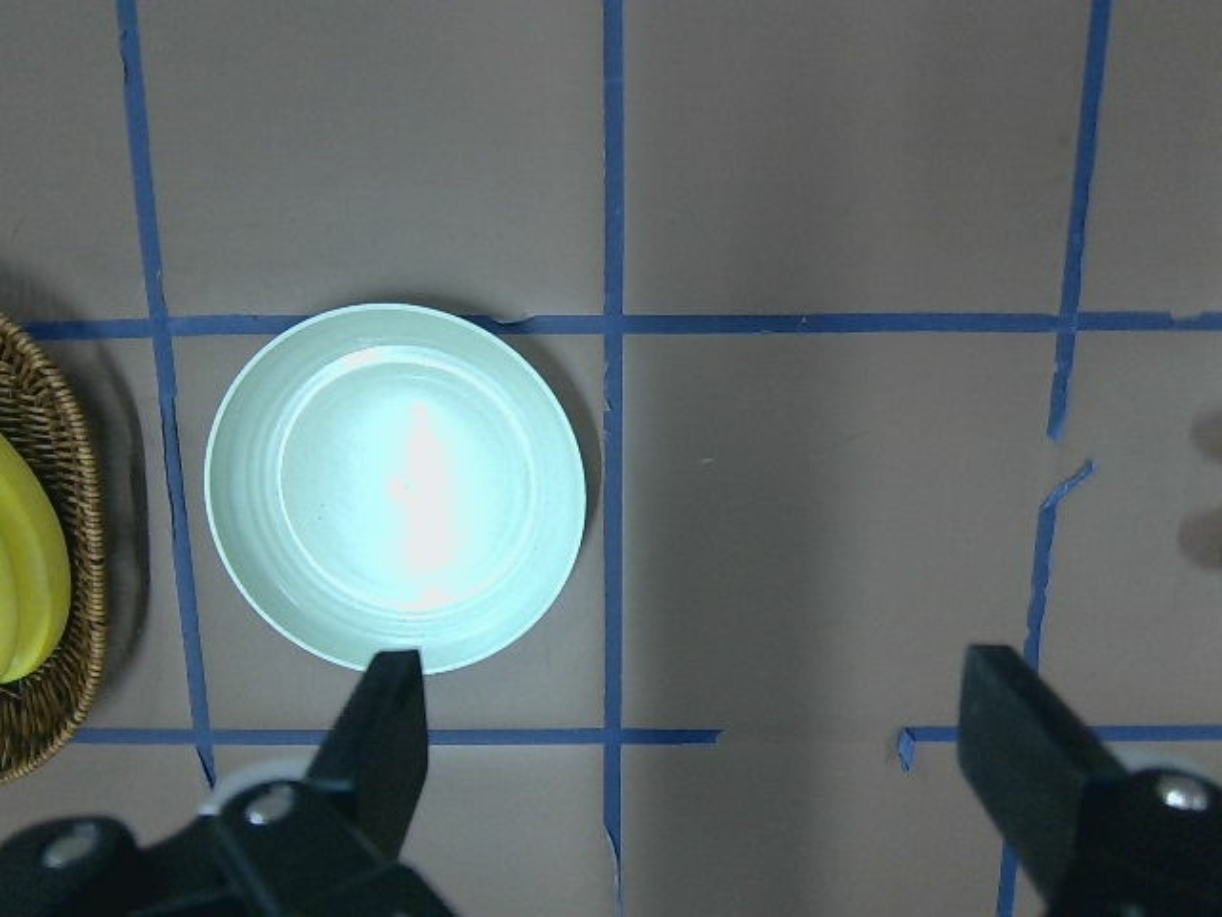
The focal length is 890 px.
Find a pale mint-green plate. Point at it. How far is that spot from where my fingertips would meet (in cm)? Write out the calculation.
Where the fingertips would meet: pixel (690, 671), depth ≈ 15.9 cm
Pale mint-green plate: pixel (396, 482), depth ≈ 47.4 cm
Ahead = object depth - fingertip depth = 47.4 - 15.9 = 31.5 cm
Right of the fingertips ≈ -13.4 cm
Down from the fingertips ≈ -2.4 cm
Total distance = sqrt(ahead^2 + right^2 + down^2) = sqrt(31.5^2 + (-13.4)^2 + (-2.4)^2) = 34.3 cm
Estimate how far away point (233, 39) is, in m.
0.435
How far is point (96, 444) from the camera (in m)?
0.477
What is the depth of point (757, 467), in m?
0.480
